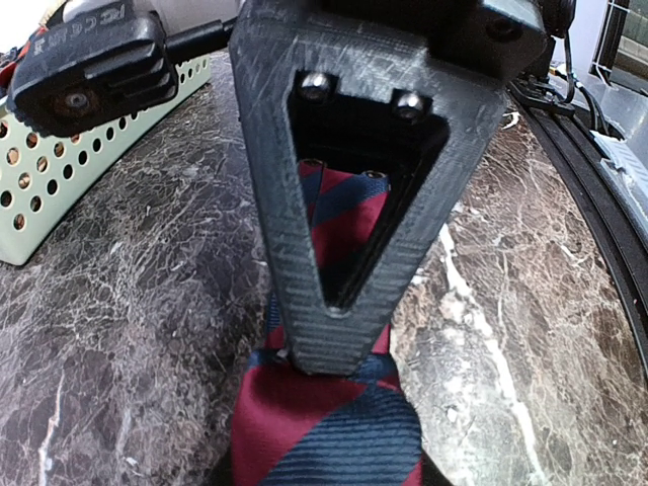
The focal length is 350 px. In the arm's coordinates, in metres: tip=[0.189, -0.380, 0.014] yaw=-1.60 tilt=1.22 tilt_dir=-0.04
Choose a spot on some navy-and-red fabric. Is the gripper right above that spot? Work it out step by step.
Navy-and-red fabric: at (305, 429)
Where the gripper would land: (323, 428)
Offset right in the image ≈ -0.004 m
Offset up in the image ≈ -0.010 m
Image right, in the arm's axes = (cos(yaw), sin(yaw)) = (cos(-1.60), sin(-1.60)) = (-0.029, -1.000)
Image up, in the arm's axes = (-sin(yaw), cos(yaw)) = (1.000, -0.029)
Move = offset right * image right + offset up * image up = -0.004 * (-0.029, -1.000) + (-0.010) * (1.000, -0.029) = (-0.010, 0.004) m
New position = tip + move = (0.189, -0.380) + (-0.010, 0.004) = (0.179, -0.376) m
Distance to move = sqrt((-0.010)^2 + 0.004^2) = 0.011 m
Lined up (within 0.02 m)? 0.011 < 0.02, so yes
